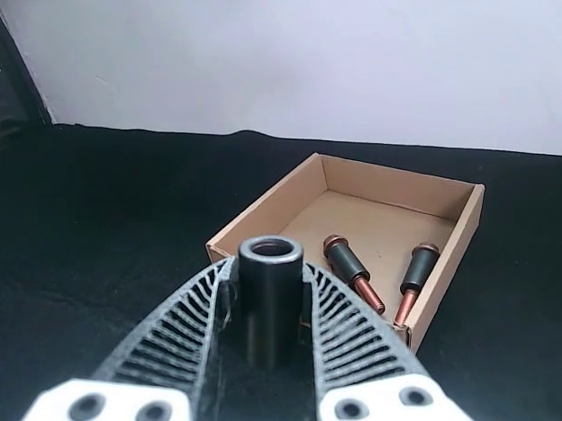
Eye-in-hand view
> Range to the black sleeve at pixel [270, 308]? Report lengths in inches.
4.8 in
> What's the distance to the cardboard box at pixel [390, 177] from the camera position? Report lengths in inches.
13.8 in
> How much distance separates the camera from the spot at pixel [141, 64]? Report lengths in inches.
21.6 in
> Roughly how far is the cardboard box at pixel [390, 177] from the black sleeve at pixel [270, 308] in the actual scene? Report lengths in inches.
10.0 in
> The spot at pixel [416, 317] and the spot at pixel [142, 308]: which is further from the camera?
the spot at pixel [142, 308]
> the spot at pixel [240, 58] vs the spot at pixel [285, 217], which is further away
the spot at pixel [240, 58]
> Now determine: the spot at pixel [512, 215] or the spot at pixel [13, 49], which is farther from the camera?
the spot at pixel [13, 49]
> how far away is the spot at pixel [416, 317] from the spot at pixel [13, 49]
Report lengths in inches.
27.6 in
